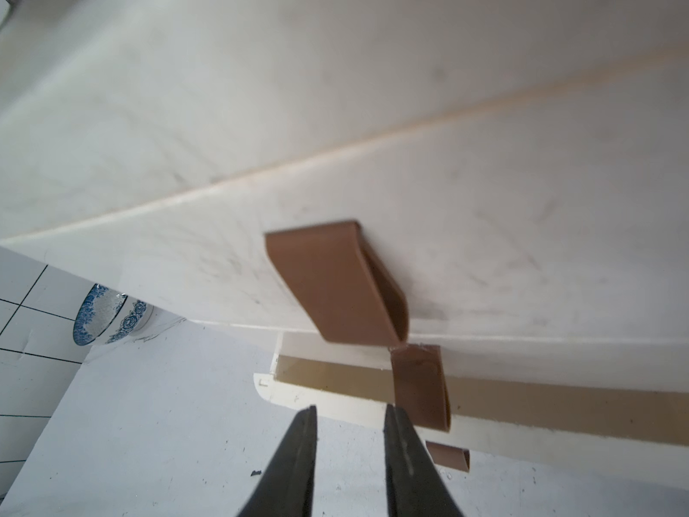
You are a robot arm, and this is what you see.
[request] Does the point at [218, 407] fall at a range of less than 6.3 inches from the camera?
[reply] no
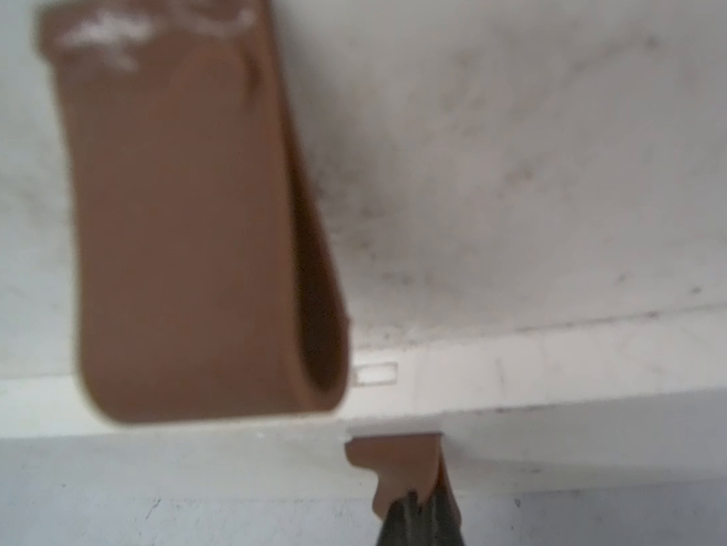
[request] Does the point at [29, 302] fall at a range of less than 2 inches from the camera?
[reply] no
